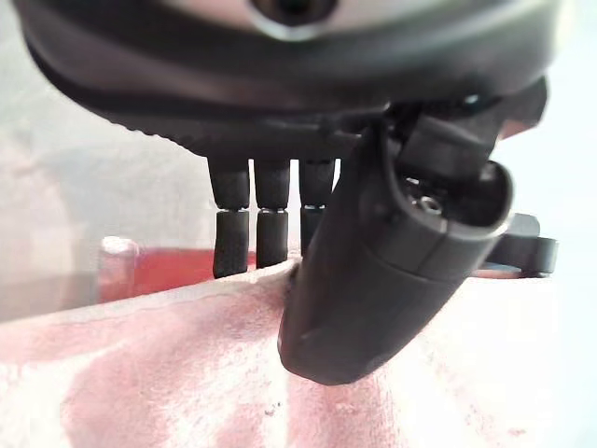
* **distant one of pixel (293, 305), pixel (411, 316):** Pixel (293, 305)
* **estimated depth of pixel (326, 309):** 7 cm
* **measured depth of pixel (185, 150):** 22 cm
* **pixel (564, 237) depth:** 20 cm
